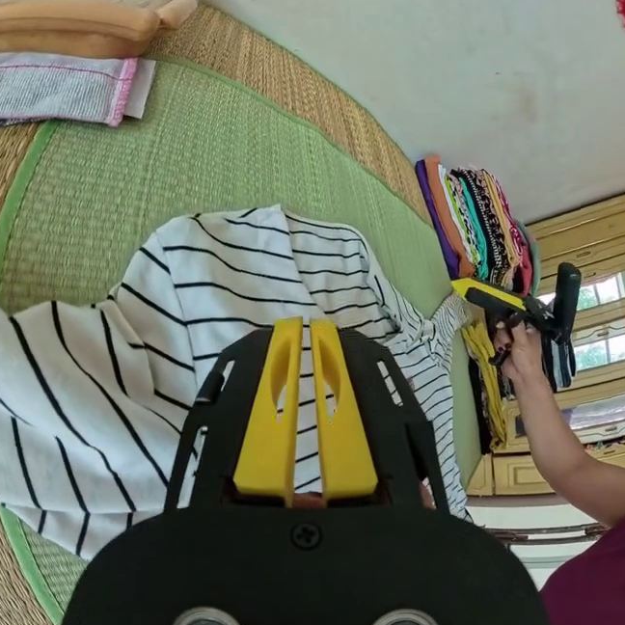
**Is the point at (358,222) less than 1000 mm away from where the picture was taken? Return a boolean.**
True

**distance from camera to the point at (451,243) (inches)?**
About 46.3 in

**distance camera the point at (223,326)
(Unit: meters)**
About 0.280 m

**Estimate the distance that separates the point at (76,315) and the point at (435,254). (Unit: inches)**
About 47.4 in

